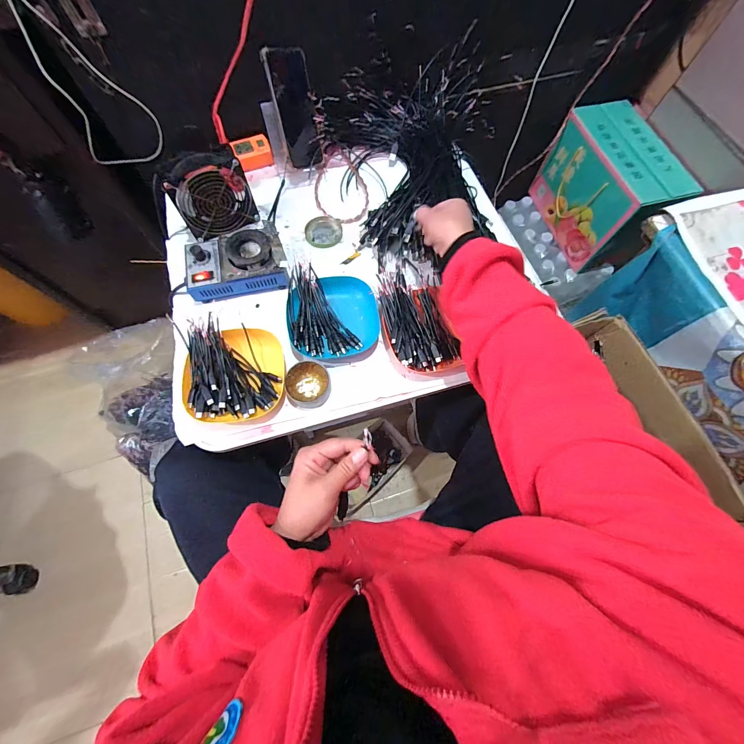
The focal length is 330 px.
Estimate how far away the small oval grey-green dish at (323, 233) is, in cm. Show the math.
Edges: (304, 232), (342, 232)
Real size parallel to the image plane ≈ 7.0 cm
Size in the image = 342 - 304 = 38 px
Depth = focal length · real size / size in the image = 330 · 7.0 / 38 = 60.8 cm
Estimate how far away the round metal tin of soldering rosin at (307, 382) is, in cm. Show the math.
Edges: (307, 361), (307, 408)
Real size parallel to the image plane ≈ 6.9 cm
Size in the image = 408 - 361 = 47 px
Depth = focal length · real size / size in the image = 330 · 6.9 / 47 = 48.4 cm
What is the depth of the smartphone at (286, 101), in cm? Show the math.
Edges: (277, 47), (311, 167)
Real size parallel to the image plane ≈ 22.0 cm
Size in the image = √((311 - 277)² + (167 - 47)²) = 125 px
Depth = focal length · real size / size in the image = 330 · 22.0 / 125 = 58.1 cm
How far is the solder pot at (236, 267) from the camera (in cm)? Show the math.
Edges: (186, 272), (285, 253)
Real size parallel to the image plane ≈ 16.4 cm
Size in the image = √((285 - 186)² + (272 - 253)²) = 101 px
Depth = focal length · real size / size in the image = 330 · 16.4 / 101 = 53.6 cm
